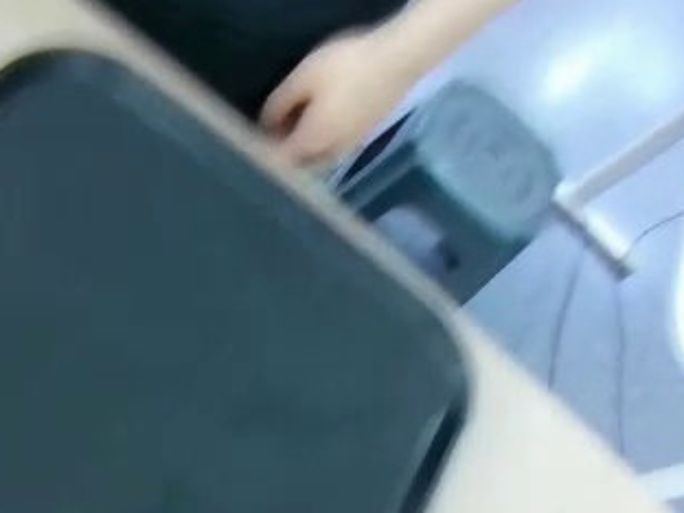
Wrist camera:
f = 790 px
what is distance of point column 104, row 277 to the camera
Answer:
40.8 cm
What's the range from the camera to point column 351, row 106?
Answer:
53.4 cm
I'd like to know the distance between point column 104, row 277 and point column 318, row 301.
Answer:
12.7 cm
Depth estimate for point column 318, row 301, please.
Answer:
46.5 cm
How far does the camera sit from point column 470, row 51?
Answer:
206.0 cm
